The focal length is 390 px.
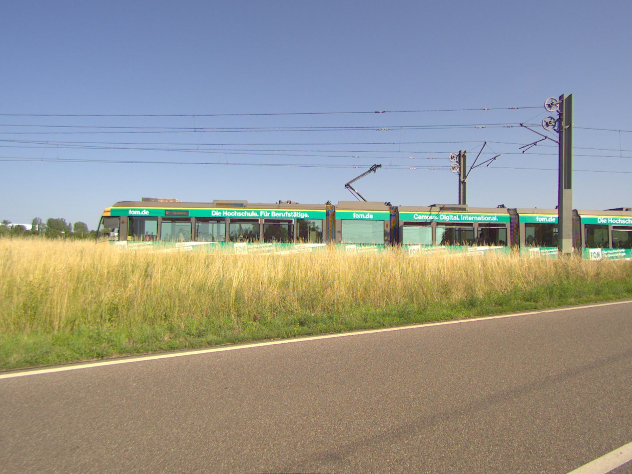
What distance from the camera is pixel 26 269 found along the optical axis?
26.2 ft

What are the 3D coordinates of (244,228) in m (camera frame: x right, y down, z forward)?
(-4.23, -0.51, 22.72)

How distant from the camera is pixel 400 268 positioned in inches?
444

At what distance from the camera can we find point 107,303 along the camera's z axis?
6.34 meters

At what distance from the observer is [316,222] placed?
23148 millimetres

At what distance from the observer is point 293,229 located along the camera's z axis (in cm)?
2055

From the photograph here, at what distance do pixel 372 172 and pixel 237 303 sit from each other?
52.2 ft

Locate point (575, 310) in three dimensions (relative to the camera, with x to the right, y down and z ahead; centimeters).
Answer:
(567, 154, 885)

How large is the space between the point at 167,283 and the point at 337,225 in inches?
516

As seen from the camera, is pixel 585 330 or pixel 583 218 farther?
pixel 583 218

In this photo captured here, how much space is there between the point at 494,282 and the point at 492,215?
11.5 m

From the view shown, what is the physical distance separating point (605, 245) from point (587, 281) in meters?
12.0

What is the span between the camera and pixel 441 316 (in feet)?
25.9

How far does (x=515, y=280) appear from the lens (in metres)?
11.9

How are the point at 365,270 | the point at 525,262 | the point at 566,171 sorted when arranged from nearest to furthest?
the point at 365,270, the point at 525,262, the point at 566,171

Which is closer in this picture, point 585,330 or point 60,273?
point 585,330

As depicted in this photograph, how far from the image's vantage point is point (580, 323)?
734cm

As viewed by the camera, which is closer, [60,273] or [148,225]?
[60,273]

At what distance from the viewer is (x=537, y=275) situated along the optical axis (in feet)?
42.1

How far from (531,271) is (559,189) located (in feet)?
19.1

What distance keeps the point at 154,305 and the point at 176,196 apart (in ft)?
48.4

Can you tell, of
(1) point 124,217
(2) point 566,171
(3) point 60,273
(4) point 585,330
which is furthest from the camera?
(1) point 124,217

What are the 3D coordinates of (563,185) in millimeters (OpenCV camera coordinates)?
(10142, -2049, 16636)
